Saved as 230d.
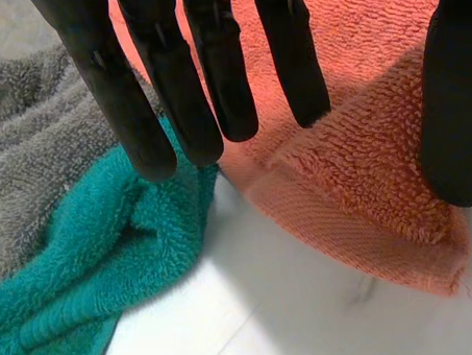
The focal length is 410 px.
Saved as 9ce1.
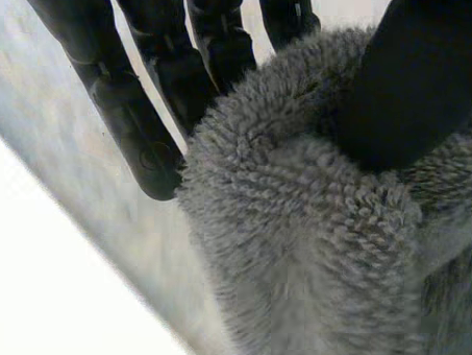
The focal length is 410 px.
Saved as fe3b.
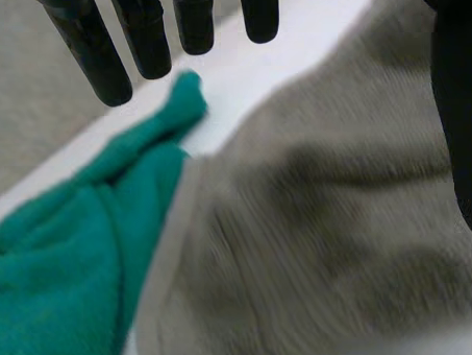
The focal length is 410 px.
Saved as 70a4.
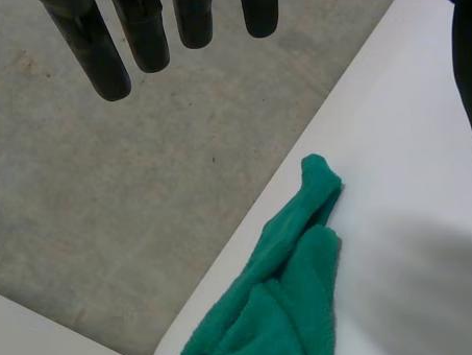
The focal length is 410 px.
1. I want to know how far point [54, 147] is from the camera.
Depth: 65.0 cm.
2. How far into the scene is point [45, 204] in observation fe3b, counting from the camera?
Depth: 32.3 cm.
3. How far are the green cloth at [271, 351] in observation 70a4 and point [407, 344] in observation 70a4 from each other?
It comes to 10.1 cm.
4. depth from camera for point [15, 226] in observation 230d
Close to 19.0 cm.
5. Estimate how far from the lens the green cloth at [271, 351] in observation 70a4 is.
I'd estimate 29.3 cm.
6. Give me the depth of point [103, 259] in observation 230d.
18.6 cm or so.
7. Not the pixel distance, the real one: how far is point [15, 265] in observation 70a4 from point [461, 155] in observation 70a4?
Best guess: 65.2 cm.
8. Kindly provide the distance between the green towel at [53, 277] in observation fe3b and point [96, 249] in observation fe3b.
Around 3.1 cm.
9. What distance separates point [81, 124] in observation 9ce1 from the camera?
Estimated at 51.9 cm.
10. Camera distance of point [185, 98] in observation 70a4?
Looks like 67.2 cm.
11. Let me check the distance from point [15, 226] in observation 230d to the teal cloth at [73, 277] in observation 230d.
My estimate is 3.5 cm.
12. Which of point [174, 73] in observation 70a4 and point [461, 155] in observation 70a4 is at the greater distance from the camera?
Point [174, 73] in observation 70a4 is further.
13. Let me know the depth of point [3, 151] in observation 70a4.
It's roughly 64.0 cm from the lens.
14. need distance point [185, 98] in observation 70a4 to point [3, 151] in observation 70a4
About 28.1 cm.
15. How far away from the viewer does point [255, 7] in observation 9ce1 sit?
Maybe 49.1 cm.
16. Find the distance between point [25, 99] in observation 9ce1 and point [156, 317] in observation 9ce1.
Best guess: 31.0 cm.
